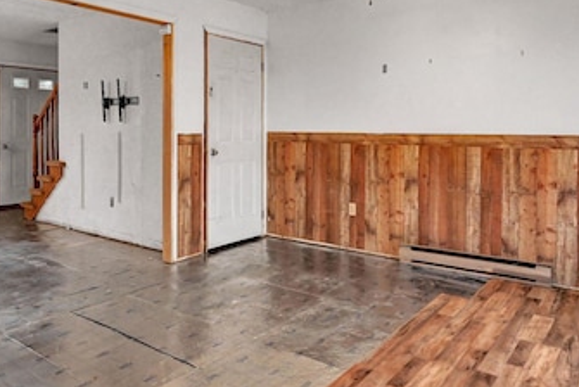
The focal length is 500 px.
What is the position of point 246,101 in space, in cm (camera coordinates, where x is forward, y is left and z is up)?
(544, 46, 103)

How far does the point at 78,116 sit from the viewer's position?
248 inches

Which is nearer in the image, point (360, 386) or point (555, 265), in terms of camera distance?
point (360, 386)

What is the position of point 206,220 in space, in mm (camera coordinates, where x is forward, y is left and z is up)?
(5083, 815, -251)

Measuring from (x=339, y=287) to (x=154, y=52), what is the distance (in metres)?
3.18

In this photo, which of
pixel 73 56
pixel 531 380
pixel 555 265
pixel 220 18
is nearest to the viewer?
pixel 531 380

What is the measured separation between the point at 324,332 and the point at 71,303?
1870 mm

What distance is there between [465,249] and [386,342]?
1758 mm

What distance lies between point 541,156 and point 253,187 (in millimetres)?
3011

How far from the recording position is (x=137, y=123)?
5.55m

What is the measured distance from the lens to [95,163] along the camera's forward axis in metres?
6.11

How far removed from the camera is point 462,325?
3166mm

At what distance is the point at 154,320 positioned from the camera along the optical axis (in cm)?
338

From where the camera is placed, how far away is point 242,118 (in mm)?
5418

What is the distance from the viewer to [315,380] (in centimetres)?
254

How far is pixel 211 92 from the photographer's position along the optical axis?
5035 millimetres

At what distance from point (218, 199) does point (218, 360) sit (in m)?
2.59

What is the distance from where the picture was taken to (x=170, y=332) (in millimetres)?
3181

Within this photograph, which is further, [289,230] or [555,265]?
[289,230]

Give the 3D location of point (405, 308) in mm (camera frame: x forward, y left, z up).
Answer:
(3505, -819, -793)

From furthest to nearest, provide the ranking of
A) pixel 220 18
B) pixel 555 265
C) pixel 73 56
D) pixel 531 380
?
pixel 73 56
pixel 220 18
pixel 555 265
pixel 531 380

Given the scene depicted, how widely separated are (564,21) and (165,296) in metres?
3.75

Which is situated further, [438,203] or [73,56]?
[73,56]
